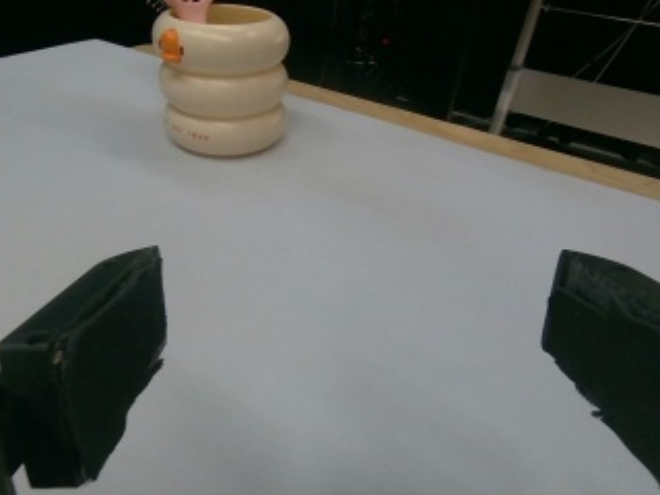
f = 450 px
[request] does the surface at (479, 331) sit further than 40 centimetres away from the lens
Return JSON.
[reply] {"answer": false}
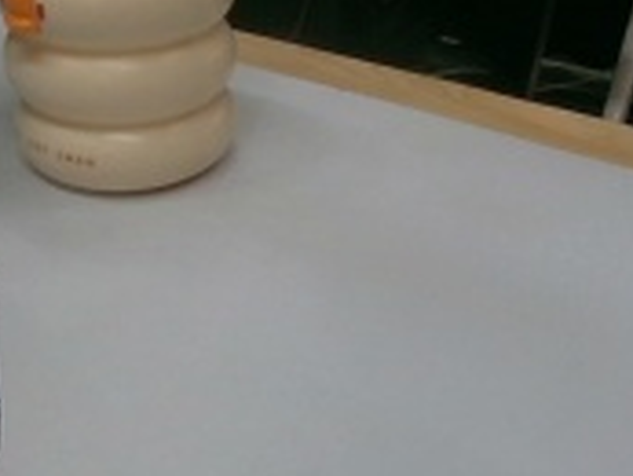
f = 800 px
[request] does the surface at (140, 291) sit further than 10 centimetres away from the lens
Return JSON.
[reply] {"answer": true}
